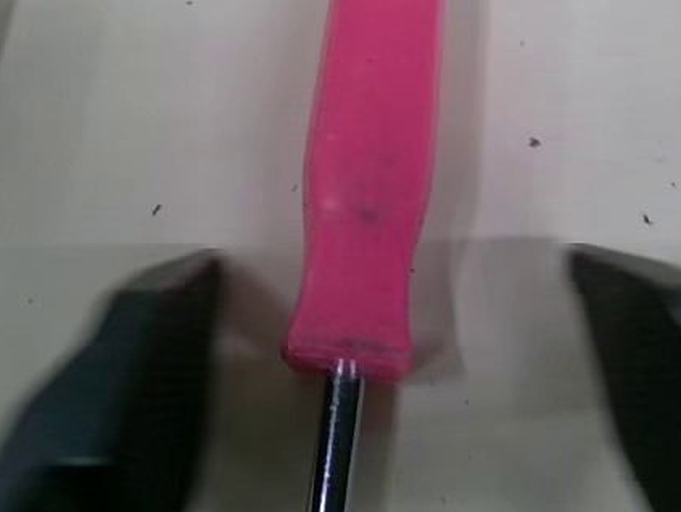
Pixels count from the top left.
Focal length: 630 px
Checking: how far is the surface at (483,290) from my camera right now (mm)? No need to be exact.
102 mm
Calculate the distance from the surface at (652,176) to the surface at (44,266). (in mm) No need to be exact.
105 mm
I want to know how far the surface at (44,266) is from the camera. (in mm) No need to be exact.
103 mm
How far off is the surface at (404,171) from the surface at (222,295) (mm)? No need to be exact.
35 mm
